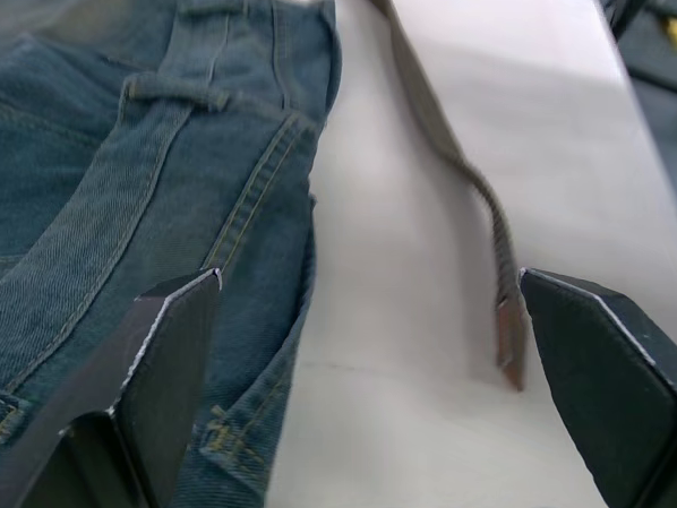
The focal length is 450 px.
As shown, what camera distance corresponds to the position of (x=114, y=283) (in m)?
0.190

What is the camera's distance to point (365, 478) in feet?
0.521

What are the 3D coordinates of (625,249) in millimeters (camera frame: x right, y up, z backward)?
(159, 3, -248)

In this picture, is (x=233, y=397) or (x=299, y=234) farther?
(x=299, y=234)

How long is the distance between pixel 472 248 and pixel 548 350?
0.150 metres

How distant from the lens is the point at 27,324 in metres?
0.176

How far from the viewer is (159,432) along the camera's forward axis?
0.067 meters

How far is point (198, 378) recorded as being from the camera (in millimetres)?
84

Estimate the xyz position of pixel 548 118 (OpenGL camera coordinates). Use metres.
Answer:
(0.154, 0.100, -0.327)

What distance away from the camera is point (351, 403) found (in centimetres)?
17.6

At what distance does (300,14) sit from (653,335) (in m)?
0.372

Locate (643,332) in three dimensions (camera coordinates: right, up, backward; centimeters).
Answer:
(4.7, -1.2, -6.9)

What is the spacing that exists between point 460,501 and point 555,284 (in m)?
0.105

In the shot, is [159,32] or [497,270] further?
[159,32]

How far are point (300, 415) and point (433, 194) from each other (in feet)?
0.486

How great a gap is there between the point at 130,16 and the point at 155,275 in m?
0.266

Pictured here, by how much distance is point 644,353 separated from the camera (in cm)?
6.5

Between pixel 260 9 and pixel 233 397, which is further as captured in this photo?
pixel 260 9

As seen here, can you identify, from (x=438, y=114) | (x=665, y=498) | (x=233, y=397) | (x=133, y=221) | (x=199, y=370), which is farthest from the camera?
(x=438, y=114)

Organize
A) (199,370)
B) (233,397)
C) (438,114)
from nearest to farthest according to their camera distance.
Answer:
(199,370), (233,397), (438,114)

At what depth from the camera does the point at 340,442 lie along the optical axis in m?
0.166

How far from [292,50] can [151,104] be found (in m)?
0.136

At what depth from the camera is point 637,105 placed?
35.1 centimetres
